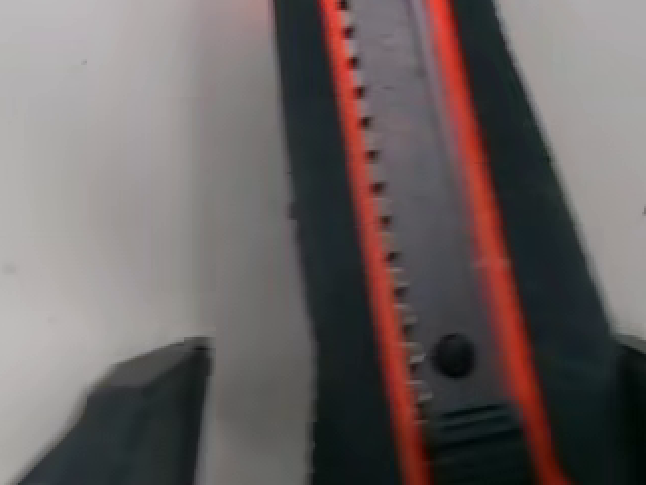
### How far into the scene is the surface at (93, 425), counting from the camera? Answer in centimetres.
About 7.5 centimetres.

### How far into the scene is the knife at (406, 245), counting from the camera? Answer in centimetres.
About 9.6 centimetres.

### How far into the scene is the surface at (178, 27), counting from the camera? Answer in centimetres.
About 11.9 centimetres.

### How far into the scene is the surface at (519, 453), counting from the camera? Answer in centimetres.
About 8.3 centimetres.

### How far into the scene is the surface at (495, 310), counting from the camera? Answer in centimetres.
About 9.1 centimetres.

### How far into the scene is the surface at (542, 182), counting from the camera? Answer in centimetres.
About 9.7 centimetres.

